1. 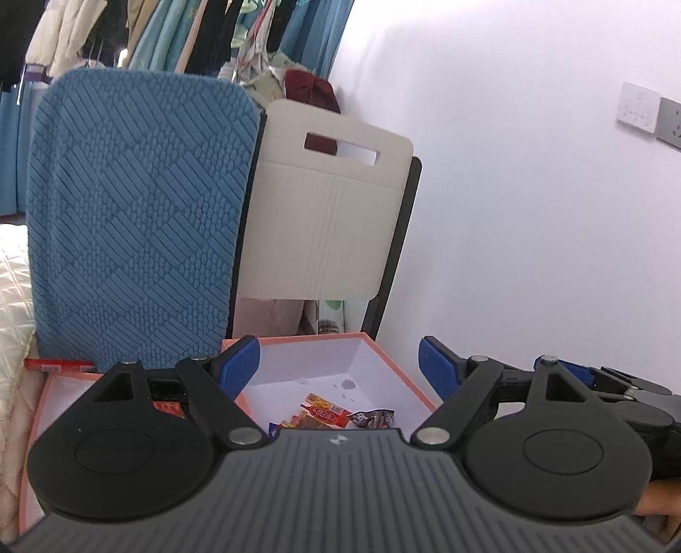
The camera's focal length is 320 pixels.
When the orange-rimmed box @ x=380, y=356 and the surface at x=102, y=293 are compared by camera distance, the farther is the orange-rimmed box @ x=380, y=356.
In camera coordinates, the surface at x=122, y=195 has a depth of 0.364 meters.
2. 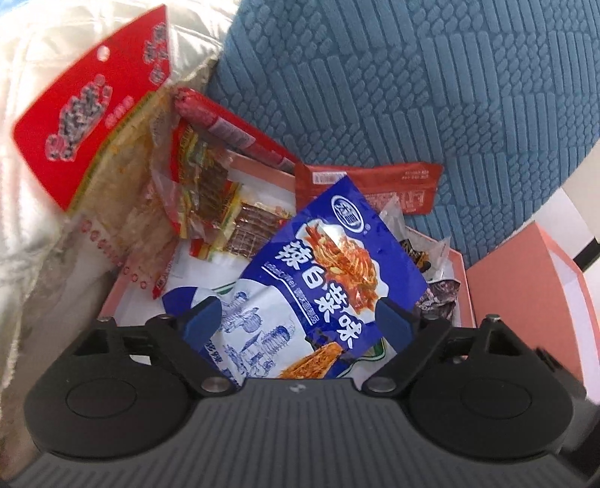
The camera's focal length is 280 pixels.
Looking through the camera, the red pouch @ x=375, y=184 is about 0.252 meters away.
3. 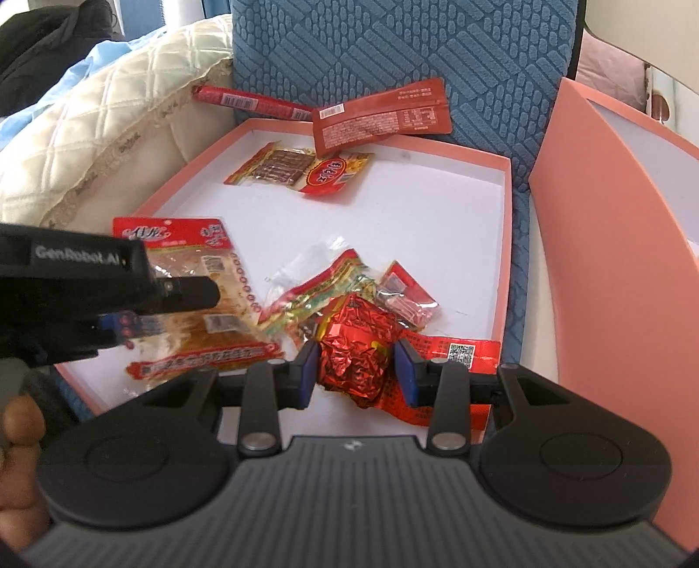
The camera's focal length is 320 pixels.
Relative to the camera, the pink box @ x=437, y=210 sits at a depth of 0.283 meters.
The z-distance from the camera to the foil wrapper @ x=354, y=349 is 0.128 meters.
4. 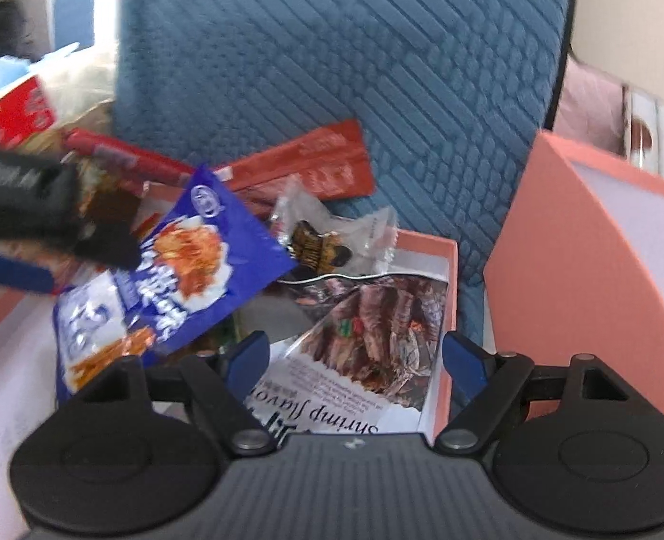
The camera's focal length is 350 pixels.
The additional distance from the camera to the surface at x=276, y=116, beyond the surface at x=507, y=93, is 0.071 meters.
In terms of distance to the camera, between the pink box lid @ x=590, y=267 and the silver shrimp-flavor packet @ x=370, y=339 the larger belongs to the silver shrimp-flavor packet.
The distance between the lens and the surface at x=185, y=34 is 0.223 meters.
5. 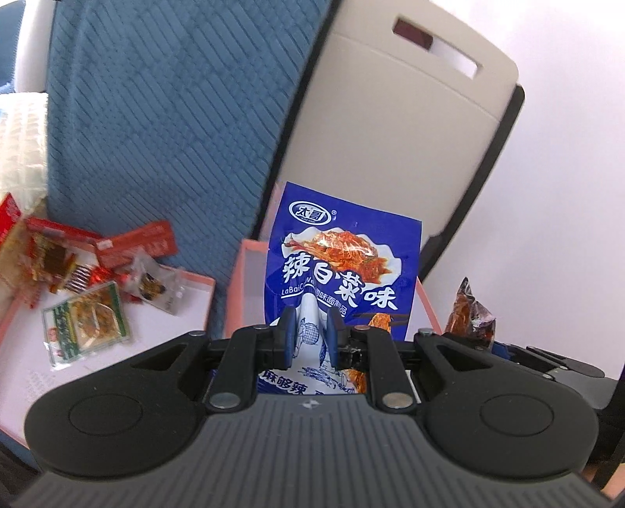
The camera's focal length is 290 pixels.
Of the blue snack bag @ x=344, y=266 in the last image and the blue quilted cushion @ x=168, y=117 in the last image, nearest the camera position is the blue snack bag.
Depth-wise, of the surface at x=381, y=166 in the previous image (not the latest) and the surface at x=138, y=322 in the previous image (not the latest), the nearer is the surface at x=138, y=322 in the previous image (not the latest).
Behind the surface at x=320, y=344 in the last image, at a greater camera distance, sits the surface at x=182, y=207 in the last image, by 0.242 meters.
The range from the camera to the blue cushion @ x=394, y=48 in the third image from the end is 0.264 meters.
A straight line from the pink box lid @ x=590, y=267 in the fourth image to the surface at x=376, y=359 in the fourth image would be 0.122 meters long.
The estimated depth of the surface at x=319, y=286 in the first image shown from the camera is 0.612 meters.
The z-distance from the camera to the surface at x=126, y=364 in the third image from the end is 0.196 meters.
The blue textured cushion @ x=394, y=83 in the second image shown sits 0.195 meters from the camera.
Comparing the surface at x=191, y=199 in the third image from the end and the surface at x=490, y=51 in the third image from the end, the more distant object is the surface at x=191, y=199 in the third image from the end.
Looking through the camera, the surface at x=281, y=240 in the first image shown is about 0.542 meters away.
